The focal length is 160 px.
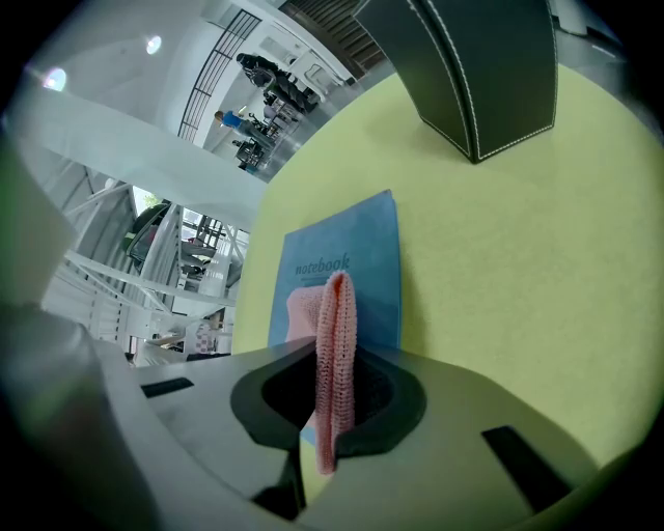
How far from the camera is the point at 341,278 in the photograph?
95 millimetres

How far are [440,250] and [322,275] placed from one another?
92 mm

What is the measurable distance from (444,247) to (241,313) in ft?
1.101

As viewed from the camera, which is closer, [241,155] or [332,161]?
[332,161]

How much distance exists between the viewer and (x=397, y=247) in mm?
94

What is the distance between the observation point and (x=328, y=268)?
0.132m

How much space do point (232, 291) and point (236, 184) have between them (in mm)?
1946

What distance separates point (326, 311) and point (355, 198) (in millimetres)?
112

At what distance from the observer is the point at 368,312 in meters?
0.096

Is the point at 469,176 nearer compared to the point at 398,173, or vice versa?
the point at 469,176

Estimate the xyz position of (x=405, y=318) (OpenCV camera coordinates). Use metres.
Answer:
(0.044, 0.035, 0.089)

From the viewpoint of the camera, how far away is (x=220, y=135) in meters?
3.912

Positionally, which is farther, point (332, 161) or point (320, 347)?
point (332, 161)

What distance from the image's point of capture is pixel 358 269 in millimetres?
111

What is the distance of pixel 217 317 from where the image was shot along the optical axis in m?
2.539

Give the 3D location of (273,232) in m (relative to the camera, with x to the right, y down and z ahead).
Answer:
(-0.106, -0.052, 0.267)

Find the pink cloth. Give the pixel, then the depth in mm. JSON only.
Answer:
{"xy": [337, 322], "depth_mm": 86}

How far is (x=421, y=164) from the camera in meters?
0.106
